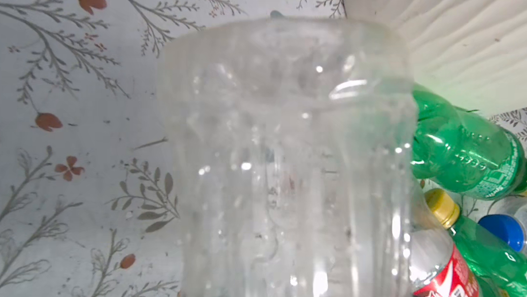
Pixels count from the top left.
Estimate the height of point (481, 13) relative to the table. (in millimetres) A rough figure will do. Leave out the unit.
104
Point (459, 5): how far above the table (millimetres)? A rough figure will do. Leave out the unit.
96
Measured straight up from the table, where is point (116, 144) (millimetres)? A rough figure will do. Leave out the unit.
0
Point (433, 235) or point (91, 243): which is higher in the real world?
point (433, 235)
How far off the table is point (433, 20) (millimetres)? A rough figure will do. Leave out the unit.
76
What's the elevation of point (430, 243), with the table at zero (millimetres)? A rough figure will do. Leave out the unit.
58
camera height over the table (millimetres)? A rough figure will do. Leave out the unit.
210
